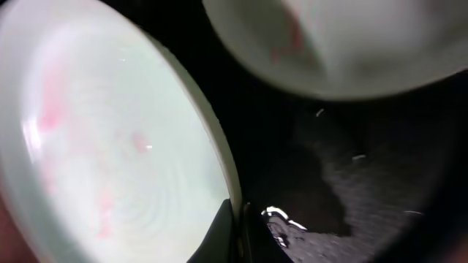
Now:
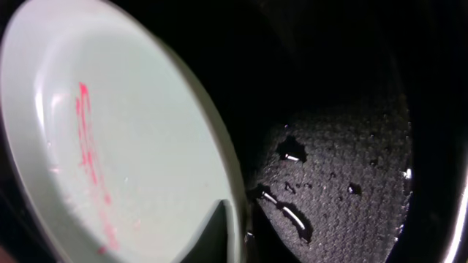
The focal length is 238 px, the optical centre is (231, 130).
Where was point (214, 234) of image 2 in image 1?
on the gripper
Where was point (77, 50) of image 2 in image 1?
out of view
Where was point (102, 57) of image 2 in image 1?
out of view
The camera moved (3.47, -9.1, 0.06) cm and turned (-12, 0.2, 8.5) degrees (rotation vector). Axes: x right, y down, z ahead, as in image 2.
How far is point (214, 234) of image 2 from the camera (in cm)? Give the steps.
Same point in image 1: it moves with the camera, so can't triangulate
Depth ≈ 6.5 cm
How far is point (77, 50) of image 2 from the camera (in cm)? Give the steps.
Same point in image 1: out of view, so can't triangulate
Depth ≈ 14.1 cm
